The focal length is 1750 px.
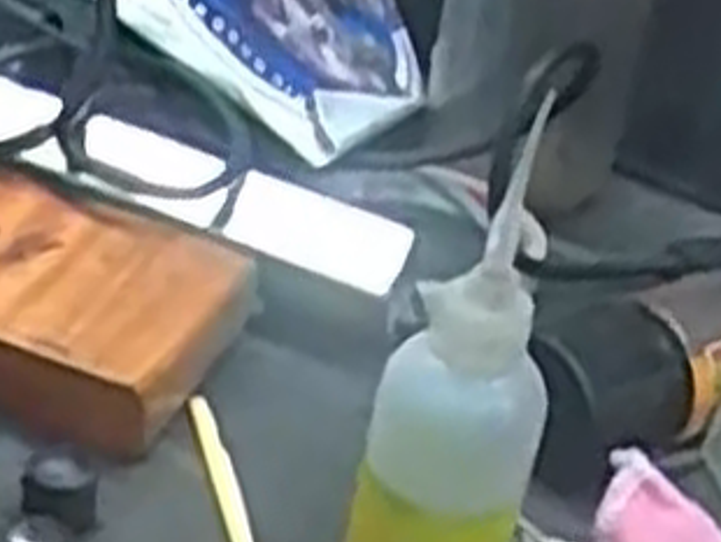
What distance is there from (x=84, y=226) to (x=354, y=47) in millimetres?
157

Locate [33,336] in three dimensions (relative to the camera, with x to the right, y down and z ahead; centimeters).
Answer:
(-8.4, 1.7, 44.9)

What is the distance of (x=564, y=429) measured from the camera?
457mm

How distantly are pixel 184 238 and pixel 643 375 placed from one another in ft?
0.427

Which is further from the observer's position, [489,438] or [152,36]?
[152,36]

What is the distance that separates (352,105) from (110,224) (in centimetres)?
11.3

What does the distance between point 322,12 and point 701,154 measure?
0.464ft

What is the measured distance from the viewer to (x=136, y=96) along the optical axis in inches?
21.59

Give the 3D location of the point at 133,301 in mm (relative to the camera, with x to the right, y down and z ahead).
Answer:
(-60, 8, 464)

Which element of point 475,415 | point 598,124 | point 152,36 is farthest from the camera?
point 598,124

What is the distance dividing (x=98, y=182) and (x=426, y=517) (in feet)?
0.567

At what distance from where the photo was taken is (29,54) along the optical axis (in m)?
0.548

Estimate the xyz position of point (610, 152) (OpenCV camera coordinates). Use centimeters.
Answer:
(8.6, -4.1, 61.5)

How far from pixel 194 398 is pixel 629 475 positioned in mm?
122

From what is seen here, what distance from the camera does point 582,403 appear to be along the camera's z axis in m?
0.460

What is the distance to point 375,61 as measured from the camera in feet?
2.014

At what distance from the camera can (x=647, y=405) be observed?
0.472 metres

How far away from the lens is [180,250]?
49.0 cm

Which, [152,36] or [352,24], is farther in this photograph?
[352,24]

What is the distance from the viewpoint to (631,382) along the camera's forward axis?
1.533 feet

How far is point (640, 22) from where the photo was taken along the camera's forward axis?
1.911 feet

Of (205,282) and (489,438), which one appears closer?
(489,438)

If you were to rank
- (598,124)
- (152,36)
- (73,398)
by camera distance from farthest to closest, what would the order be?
1. (598,124)
2. (152,36)
3. (73,398)
